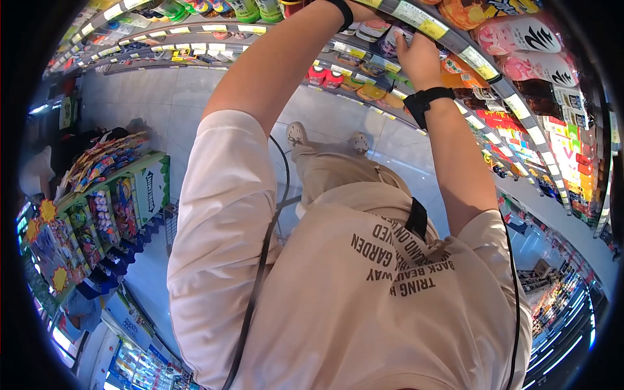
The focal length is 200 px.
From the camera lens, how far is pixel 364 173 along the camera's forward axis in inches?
21.03

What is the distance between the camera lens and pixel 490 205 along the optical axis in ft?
0.745

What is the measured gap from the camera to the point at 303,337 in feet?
0.446

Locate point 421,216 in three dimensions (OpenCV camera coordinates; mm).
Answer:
(196, 33, 358)

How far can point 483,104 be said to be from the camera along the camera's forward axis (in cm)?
37.6

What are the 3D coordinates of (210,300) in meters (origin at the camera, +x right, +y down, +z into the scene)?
(-0.082, 0.074, 0.117)

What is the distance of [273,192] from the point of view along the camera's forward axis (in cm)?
21.3

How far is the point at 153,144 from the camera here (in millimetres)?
1168

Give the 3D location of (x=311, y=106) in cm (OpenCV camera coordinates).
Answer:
(-6.8, -59.8, 118.4)

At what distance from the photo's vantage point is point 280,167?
1345mm

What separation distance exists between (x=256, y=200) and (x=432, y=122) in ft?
0.944

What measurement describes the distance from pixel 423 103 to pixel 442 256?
0.843 ft

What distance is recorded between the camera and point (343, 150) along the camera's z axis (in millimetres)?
1378

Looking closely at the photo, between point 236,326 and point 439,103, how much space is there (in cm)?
37.3

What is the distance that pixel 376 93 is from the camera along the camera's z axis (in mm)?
873

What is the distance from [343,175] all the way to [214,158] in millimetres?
402
